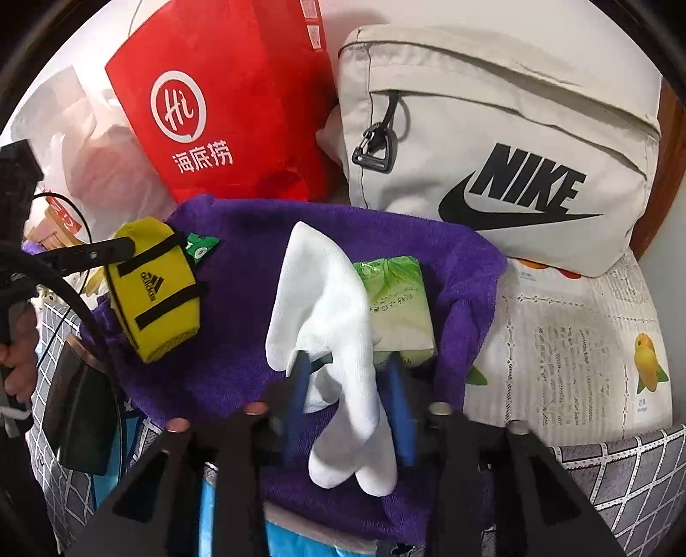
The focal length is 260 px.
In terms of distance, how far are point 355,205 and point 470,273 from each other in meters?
0.12

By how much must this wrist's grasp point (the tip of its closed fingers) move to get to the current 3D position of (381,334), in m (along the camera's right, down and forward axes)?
(0.018, -0.011, 0.022)

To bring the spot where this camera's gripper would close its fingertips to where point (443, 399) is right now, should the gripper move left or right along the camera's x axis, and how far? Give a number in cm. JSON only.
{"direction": "right", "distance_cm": 4.8}

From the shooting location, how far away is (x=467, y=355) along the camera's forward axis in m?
0.14

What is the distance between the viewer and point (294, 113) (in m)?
0.18

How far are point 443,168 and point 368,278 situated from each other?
3.77 inches

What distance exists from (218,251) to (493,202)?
262mm

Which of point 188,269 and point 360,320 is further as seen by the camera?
point 188,269

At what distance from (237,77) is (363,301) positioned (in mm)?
199

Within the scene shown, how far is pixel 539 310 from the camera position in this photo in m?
0.17

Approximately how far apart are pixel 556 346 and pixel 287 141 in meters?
0.28

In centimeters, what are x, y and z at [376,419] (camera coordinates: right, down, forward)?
(1.1, 4.9, 9.3)

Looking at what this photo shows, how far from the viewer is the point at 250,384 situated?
0.553 feet

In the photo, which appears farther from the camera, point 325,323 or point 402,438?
point 325,323

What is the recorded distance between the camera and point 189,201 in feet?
0.88

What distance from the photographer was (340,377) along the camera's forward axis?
0.11m

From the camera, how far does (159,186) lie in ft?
0.96

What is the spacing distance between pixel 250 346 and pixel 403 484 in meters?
0.14

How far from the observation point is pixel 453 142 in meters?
0.15

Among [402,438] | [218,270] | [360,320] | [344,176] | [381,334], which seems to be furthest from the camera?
[344,176]

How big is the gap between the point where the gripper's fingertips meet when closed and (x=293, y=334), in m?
0.03

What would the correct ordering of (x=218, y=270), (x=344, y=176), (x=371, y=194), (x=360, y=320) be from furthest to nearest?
(x=344, y=176)
(x=218, y=270)
(x=371, y=194)
(x=360, y=320)

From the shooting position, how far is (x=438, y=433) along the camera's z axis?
0.07 metres

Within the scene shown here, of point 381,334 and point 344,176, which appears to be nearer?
point 381,334

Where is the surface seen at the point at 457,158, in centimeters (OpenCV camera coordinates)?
(7.6, -9.2, 15.5)

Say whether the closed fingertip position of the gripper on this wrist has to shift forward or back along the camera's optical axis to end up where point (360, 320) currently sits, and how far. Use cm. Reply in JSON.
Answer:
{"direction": "back", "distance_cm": 2.4}

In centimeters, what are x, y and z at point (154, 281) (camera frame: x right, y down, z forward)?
(-14.4, -0.8, 15.8)
